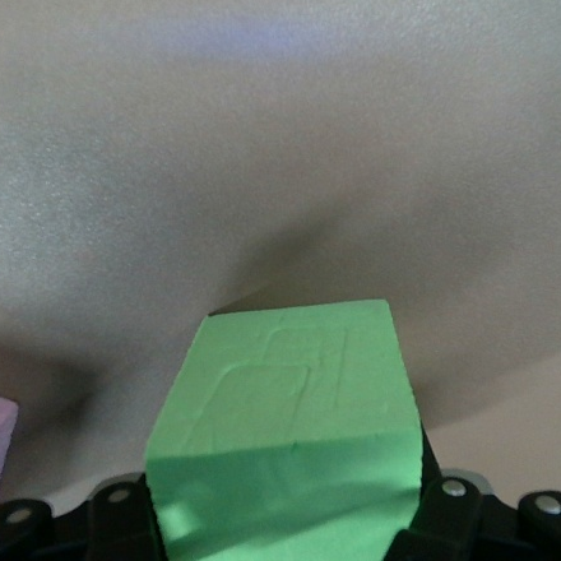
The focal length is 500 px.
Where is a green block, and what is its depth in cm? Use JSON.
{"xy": [283, 453], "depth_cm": 10.1}
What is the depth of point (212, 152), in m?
0.139
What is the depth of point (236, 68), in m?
0.130
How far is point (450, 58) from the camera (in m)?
0.131
